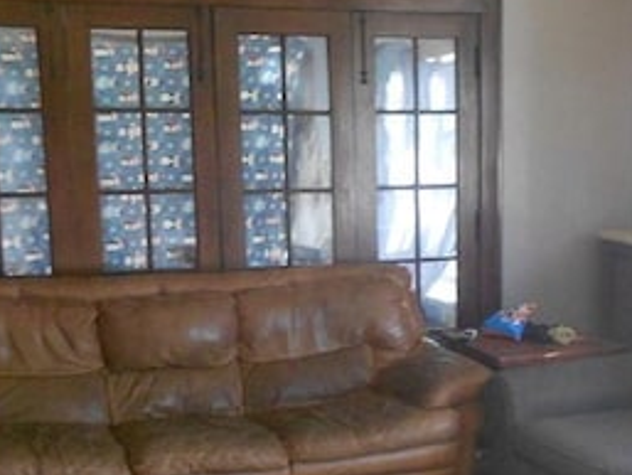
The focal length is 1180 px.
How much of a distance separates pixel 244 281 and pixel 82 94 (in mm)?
996

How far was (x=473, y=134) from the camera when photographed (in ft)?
18.0

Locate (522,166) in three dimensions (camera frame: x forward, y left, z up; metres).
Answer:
(5.54, -0.98, 0.34)

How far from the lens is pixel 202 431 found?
4214 millimetres

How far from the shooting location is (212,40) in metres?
5.10

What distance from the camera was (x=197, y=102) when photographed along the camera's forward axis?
5103mm

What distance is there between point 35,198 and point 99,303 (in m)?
0.57

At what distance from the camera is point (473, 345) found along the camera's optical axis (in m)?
4.97

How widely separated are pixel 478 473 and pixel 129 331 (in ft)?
5.08

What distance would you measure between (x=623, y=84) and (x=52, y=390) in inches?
119

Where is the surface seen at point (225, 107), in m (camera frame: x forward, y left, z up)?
(5.13, 0.38, 0.54)

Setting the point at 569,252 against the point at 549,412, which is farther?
the point at 569,252

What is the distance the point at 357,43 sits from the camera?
5.28m

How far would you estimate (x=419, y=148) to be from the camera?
17.8 ft

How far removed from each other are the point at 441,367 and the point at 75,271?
5.23ft

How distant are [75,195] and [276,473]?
5.12 feet

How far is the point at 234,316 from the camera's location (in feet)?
15.8

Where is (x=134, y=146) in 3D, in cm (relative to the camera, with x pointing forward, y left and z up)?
(506, 75, 37)

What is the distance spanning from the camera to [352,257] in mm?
5345
